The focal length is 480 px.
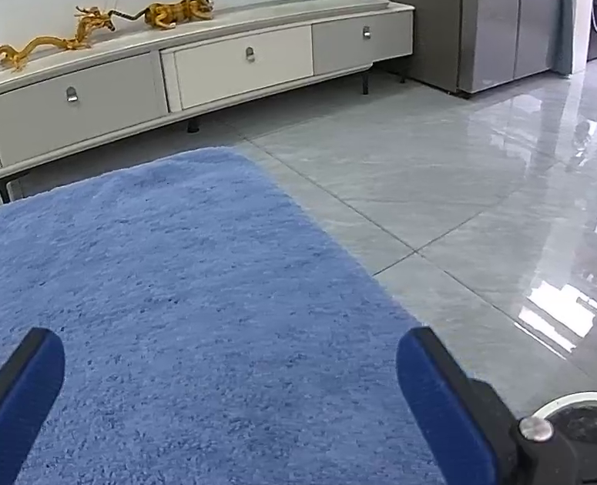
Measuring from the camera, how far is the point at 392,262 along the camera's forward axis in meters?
1.108

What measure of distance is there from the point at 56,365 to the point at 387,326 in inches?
9.62

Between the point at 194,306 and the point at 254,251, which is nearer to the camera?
the point at 194,306

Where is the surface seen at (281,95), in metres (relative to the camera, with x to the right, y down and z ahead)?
(-0.066, -0.637, 1.992)

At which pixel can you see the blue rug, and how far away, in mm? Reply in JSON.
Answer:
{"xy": [115, 299], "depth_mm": 335}

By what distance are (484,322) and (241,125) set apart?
119.5 centimetres

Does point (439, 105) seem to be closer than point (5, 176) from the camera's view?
No

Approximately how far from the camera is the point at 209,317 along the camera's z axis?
0.323 meters

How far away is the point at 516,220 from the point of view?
1226 millimetres

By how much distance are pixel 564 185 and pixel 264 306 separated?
1385mm

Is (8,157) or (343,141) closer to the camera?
(8,157)

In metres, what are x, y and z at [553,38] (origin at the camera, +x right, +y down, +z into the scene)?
(1.460, -1.072, 2.177)

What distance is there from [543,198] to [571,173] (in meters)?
0.251

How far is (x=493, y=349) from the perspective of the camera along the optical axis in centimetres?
88.1

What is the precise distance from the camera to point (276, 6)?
1740 millimetres

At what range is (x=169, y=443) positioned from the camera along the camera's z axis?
244mm

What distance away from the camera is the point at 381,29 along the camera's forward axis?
188.0cm

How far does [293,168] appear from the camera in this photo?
4.839 ft
